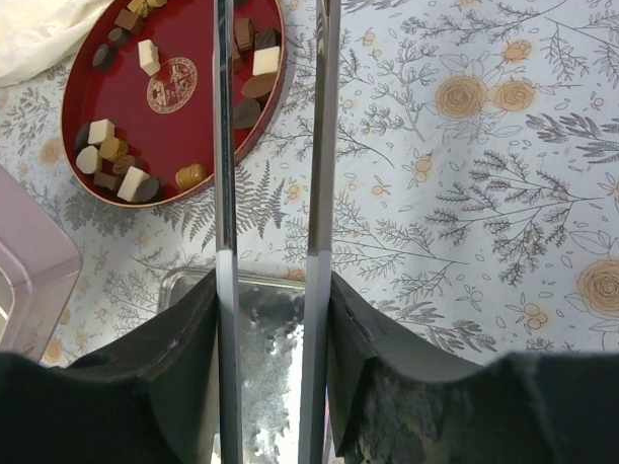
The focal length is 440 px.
1. Swinging the camera to the left, is the red plate located at (x=163, y=127) lost from view later or earlier than the middle of the current shot? Return JSON.
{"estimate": "later"}
2. As a diptych made by cutting this image in two, which panel shows the part of the red plate located at (x=163, y=127), right or left? Return JSON.
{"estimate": "left"}
